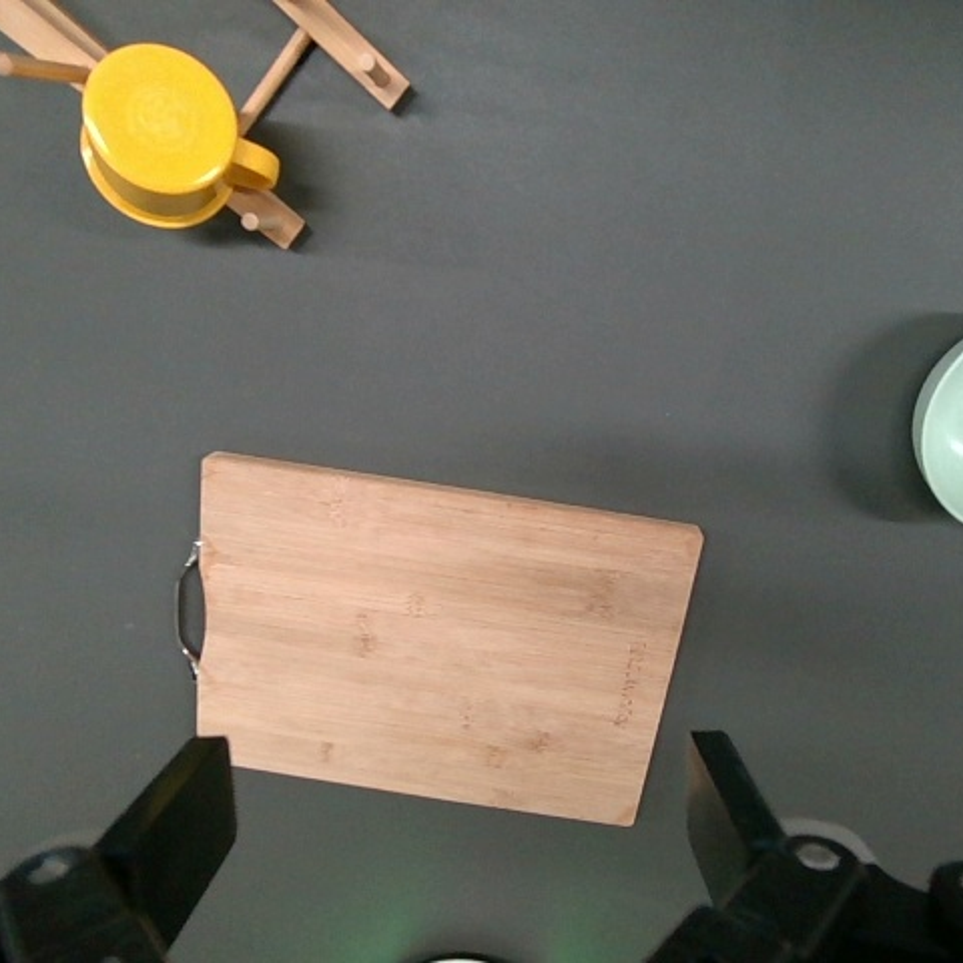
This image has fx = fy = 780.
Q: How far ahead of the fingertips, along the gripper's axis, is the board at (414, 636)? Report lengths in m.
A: about 0.37 m
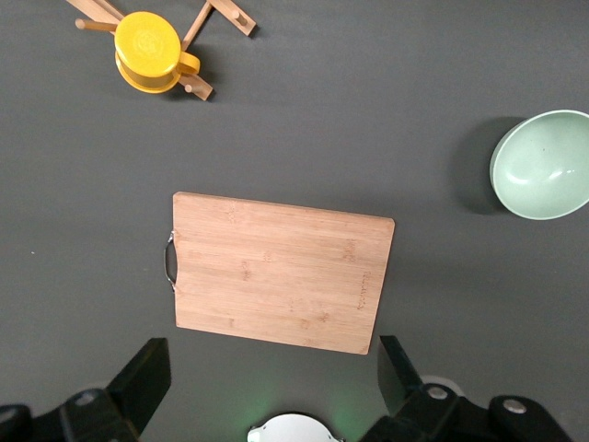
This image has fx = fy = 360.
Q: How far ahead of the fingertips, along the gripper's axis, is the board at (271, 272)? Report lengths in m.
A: about 0.39 m
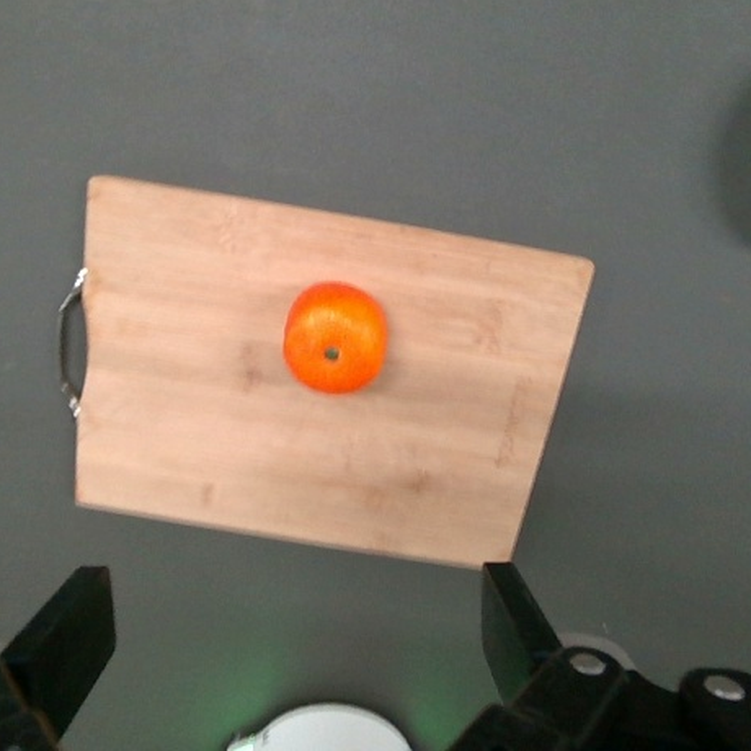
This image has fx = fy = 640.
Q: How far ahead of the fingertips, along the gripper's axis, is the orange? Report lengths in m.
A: about 0.21 m
